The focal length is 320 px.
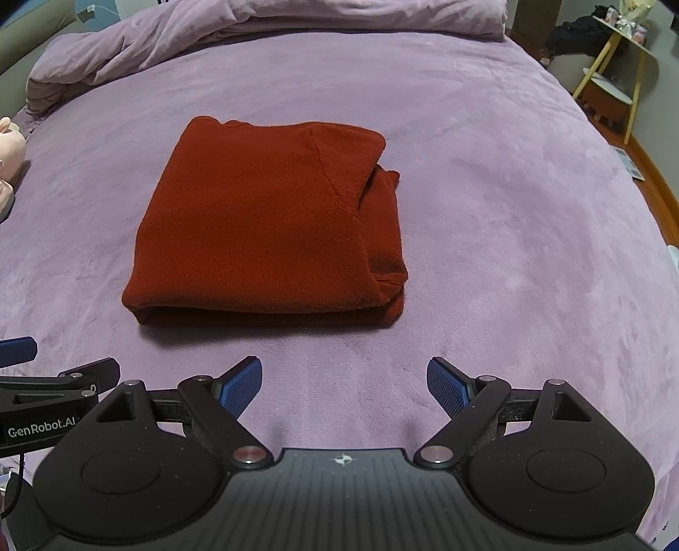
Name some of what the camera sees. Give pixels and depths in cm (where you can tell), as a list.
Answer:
- yellow-legged side table (638, 90)
- bunched purple duvet (263, 26): 60.1 cm

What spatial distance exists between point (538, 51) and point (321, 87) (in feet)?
9.573

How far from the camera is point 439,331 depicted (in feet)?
0.763

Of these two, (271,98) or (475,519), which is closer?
(475,519)

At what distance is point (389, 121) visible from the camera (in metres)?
0.374

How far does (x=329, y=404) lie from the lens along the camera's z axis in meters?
0.211

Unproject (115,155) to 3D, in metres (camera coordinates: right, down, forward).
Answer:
(-0.381, -0.221, 0.392)

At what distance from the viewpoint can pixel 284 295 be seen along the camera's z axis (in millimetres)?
215

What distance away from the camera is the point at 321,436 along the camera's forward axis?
0.201 metres

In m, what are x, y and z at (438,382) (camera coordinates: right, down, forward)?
(0.039, 0.039, 0.122)

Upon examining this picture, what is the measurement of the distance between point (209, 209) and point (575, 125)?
0.591m

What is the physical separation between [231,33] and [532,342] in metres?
0.951

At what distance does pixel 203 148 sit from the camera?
274mm

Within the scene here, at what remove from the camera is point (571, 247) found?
265 mm

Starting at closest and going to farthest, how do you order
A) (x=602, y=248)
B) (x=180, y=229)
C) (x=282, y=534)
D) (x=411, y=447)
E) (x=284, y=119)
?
1. (x=282, y=534)
2. (x=411, y=447)
3. (x=180, y=229)
4. (x=602, y=248)
5. (x=284, y=119)

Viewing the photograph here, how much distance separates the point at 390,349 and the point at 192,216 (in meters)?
0.186

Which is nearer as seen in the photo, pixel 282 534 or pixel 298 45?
pixel 282 534

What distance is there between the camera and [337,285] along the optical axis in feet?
0.710
